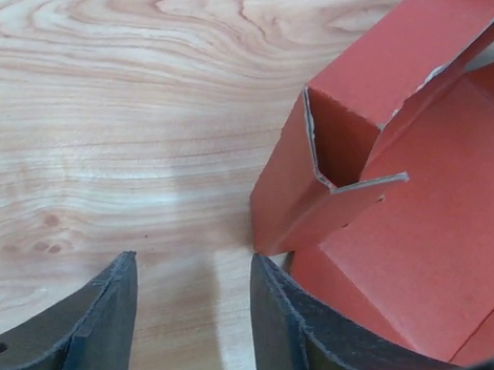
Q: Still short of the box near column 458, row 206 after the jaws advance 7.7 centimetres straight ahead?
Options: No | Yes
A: No
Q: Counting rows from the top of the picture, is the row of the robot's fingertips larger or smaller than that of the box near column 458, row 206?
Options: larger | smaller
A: larger
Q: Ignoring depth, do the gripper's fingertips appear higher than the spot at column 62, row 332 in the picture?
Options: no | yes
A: yes
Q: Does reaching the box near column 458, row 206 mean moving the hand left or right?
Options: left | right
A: right
